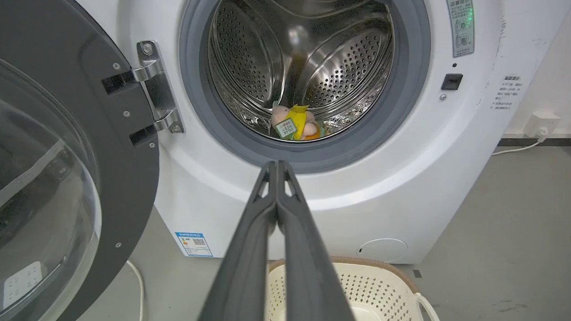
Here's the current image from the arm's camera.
Question: Say the depth of the point at [420, 199]. I need it in cm. A rough figure will do.
Answer: Roughly 41 cm

Question: How far is the point at [374, 201] from me, looking through this camera, in cm? A rough figure will do.
Answer: Roughly 42 cm

Question: the depth at the point at [430, 222], in cm? A rough figure will do.
Answer: Roughly 45 cm

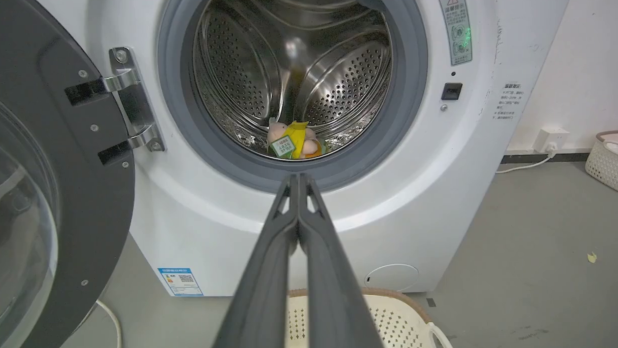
Question: Say the depth of the point at [137, 299]. I need it in cm. A rough figure will do.
Answer: Roughly 58 cm

Question: How far is the point at [486, 69] from me, looking through this camera, in cm? A rough figure will do.
Answer: Roughly 29 cm

Question: the depth at the point at [440, 64], in cm? A rough figure will do.
Answer: Roughly 30 cm

